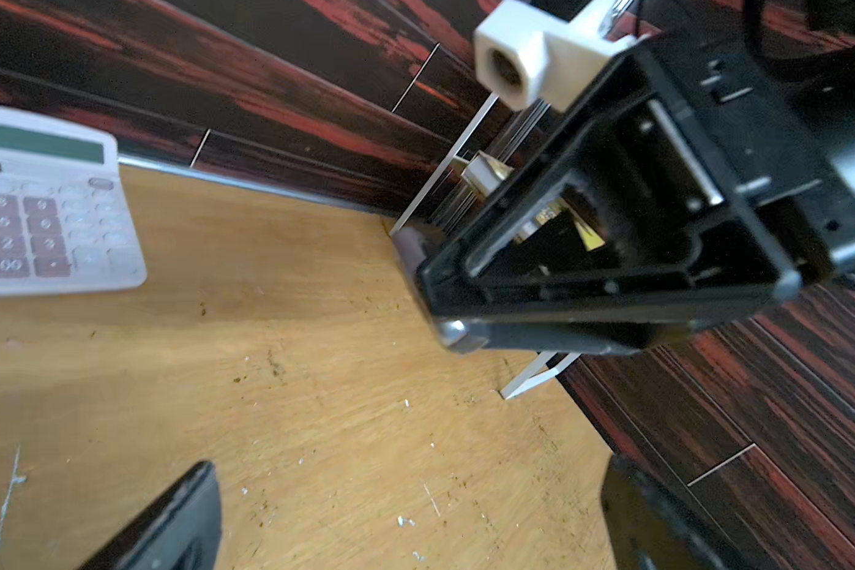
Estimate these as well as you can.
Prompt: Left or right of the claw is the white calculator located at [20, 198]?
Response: left

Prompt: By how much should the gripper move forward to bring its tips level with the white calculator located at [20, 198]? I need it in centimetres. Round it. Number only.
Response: 22

